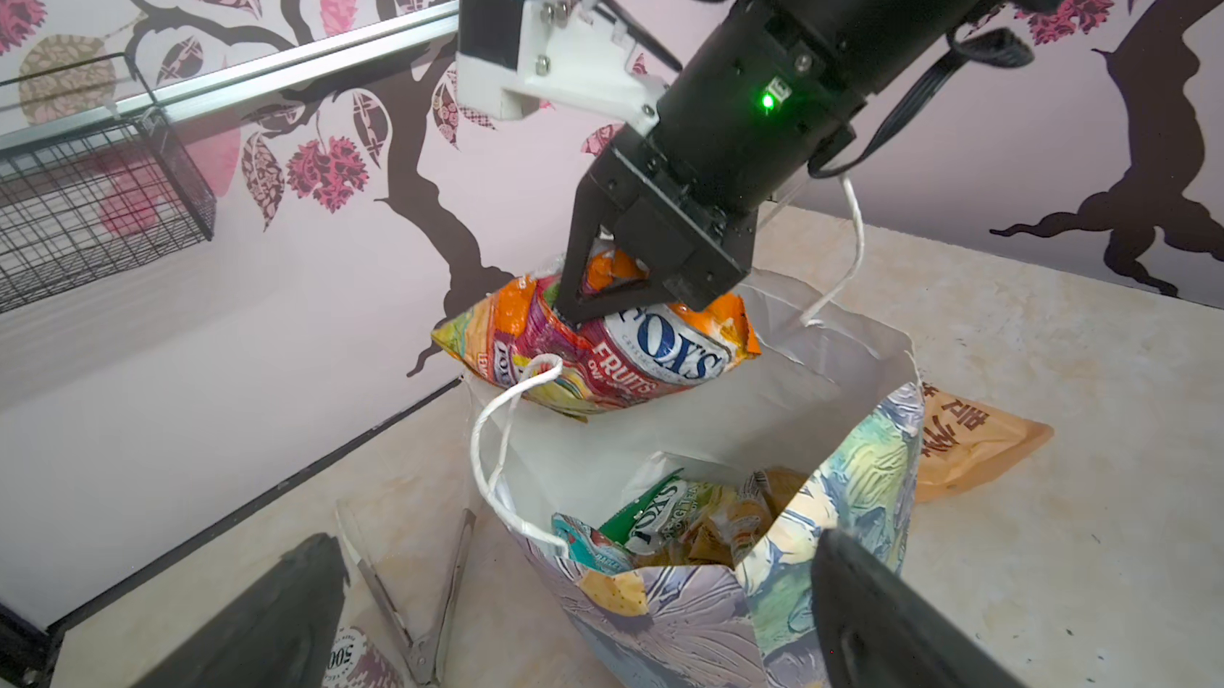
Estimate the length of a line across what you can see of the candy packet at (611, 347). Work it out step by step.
True size ~ 15.0 cm
Endpoints: (455, 318), (728, 369)
Apparent size = sqrt((728 - 455)**2 + (369 - 318)**2) = 278 px
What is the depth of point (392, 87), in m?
0.581
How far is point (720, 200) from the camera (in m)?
0.181
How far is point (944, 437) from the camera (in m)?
0.407
